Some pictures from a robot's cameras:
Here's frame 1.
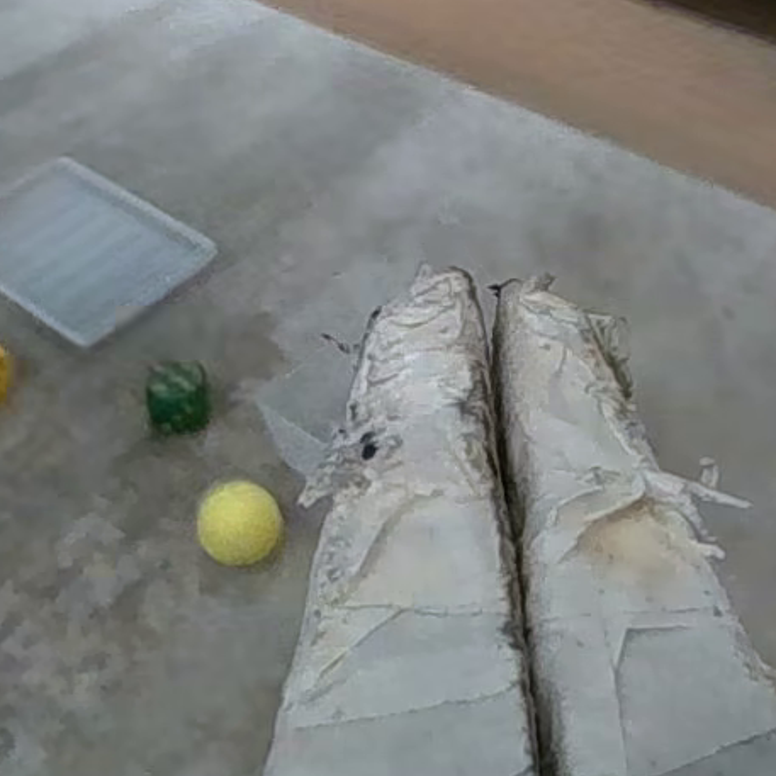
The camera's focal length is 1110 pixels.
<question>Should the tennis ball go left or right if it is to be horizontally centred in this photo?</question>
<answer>right</answer>
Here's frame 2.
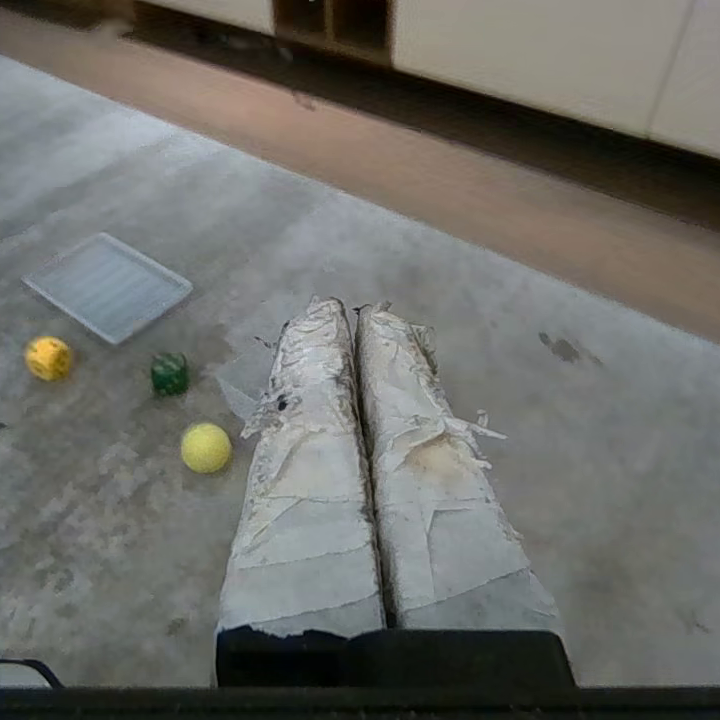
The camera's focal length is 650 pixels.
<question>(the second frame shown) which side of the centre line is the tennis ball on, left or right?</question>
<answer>left</answer>
